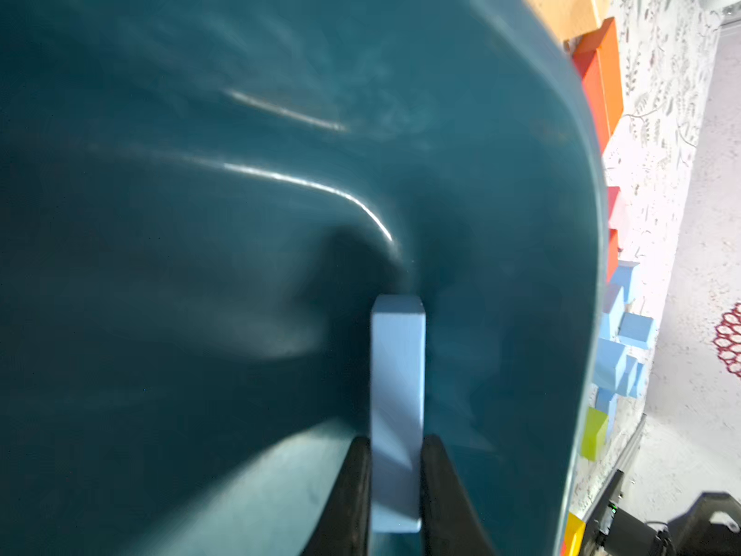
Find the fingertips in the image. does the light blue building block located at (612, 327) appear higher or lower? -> higher
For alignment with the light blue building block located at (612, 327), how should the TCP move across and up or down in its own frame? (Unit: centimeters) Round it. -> right by 18; down by 7
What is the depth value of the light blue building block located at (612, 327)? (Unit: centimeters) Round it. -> 26
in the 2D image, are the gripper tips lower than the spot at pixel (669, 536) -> no
